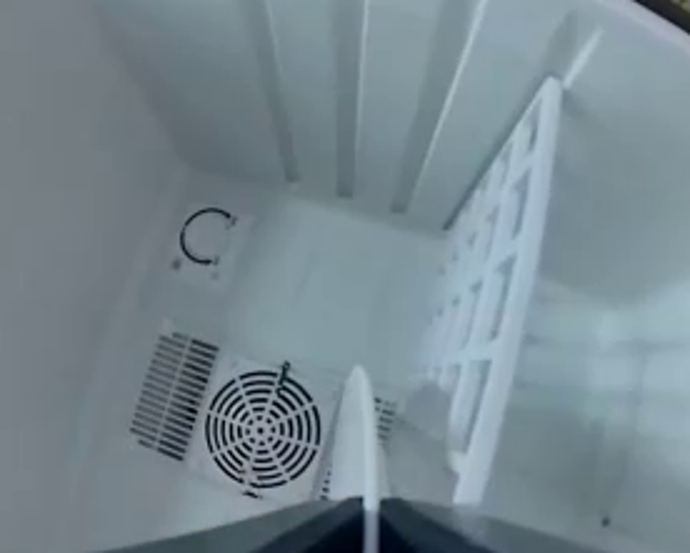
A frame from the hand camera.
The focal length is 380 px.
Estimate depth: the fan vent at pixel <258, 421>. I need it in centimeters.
24.4
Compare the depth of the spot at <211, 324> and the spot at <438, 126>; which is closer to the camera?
spot at <438, 126>
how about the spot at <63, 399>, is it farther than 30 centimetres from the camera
no
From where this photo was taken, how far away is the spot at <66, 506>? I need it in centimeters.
20.6
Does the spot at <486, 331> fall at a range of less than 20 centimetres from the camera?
yes
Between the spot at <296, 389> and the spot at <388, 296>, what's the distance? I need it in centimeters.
9.2
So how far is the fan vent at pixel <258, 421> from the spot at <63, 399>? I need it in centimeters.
12.9
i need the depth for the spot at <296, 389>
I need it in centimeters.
25.2
